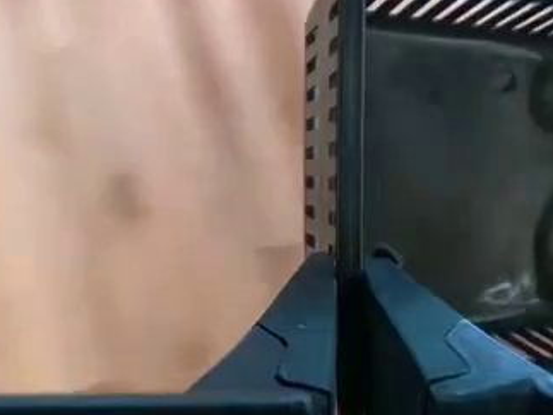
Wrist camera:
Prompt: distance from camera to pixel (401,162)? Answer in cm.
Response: The estimated depth of pixel (401,162) from the camera is 20.2 cm.

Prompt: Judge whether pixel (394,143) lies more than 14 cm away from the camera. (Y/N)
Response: Y.

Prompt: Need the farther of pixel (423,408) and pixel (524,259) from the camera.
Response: Depth comparison of pixel (423,408) and pixel (524,259): the farther is pixel (524,259).

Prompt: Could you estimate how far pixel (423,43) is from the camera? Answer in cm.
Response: Pixel (423,43) sits 20.4 cm from the camera.

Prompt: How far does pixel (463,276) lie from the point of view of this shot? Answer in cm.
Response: Seen from the camera, pixel (463,276) lies at a depth of 21.0 cm.

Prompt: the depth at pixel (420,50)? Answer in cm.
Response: Seen from the camera, pixel (420,50) lies at a depth of 20.3 cm.

